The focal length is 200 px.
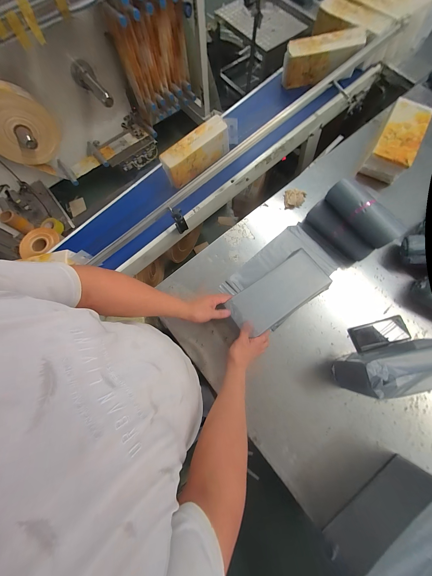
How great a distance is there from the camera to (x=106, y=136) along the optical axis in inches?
69.75

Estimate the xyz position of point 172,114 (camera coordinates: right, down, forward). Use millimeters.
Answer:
(-383, -1506, 1779)

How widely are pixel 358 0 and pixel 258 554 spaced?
2.77 meters

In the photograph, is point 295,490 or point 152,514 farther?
point 295,490

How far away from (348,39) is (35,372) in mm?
1548

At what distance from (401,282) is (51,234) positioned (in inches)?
68.98

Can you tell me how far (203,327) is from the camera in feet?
2.17

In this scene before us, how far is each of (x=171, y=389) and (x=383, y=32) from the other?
1.56 m

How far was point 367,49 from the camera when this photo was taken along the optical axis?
89.2 cm

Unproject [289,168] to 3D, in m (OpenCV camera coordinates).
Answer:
(0.571, -0.921, 1.583)

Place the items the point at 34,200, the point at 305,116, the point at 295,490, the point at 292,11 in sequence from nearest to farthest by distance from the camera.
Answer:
1. the point at 295,490
2. the point at 305,116
3. the point at 292,11
4. the point at 34,200

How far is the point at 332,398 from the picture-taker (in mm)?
596

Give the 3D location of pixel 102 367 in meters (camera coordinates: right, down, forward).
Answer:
(-0.134, 0.094, 0.241)

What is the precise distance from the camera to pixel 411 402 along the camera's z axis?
593 millimetres

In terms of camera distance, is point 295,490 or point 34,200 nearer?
point 295,490

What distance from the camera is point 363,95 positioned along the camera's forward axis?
41.89 inches

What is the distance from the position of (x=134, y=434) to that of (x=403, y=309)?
0.83 metres

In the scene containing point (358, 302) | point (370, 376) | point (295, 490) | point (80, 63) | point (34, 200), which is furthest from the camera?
point (34, 200)

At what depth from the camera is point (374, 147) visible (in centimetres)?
73.2

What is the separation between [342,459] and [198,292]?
627mm

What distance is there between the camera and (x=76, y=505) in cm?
14.5

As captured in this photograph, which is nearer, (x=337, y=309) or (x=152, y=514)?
(x=152, y=514)

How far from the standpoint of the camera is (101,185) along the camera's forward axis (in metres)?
1.85
